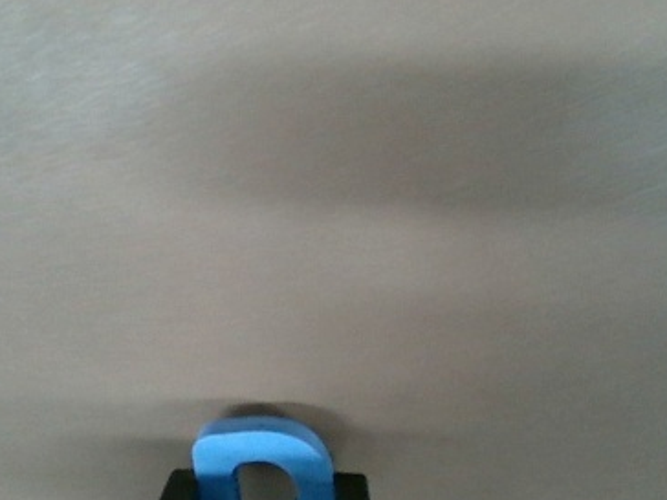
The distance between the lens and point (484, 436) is 6.4 inches.
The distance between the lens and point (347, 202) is 5.9 inches.
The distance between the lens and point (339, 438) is 6.4 inches.
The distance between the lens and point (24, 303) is 6.1 inches.
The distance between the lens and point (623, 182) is 5.9 inches.
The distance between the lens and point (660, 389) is 6.3 inches.
